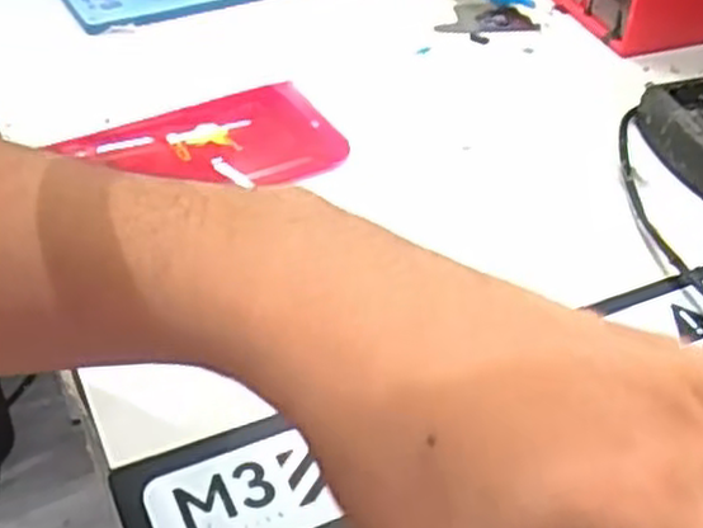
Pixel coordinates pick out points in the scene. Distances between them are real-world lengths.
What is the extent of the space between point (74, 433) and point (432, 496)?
1217 millimetres

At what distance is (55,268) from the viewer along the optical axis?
235 millimetres

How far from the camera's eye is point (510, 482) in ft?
0.649

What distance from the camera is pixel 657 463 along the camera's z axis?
19.6 centimetres

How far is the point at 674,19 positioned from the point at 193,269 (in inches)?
19.10

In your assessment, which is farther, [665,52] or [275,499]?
[665,52]

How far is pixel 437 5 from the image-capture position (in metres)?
0.660

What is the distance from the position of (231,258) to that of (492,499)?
0.275 feet

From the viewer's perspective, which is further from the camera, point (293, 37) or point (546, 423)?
point (293, 37)

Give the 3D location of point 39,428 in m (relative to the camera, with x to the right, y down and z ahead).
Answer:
(-0.443, 0.234, 1.323)

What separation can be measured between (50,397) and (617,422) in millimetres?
1262

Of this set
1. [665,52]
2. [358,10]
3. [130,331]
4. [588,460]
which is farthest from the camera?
[358,10]

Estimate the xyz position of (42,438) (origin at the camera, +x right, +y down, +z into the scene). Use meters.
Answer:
(-0.435, 0.246, 1.309)

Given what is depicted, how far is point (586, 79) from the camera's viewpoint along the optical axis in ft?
1.949

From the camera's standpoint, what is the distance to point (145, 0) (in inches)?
24.40

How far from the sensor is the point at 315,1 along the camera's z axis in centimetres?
66.0

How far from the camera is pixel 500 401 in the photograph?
203mm

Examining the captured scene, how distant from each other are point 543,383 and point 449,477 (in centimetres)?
3.0

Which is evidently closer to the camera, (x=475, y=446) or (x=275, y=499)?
(x=475, y=446)

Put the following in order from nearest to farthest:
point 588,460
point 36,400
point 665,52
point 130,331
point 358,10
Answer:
point 588,460
point 130,331
point 665,52
point 358,10
point 36,400

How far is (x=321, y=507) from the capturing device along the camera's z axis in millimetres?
335

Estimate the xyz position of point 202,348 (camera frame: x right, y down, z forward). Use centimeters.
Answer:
(-3.8, 2.2, 23.7)

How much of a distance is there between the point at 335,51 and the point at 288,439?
0.422m
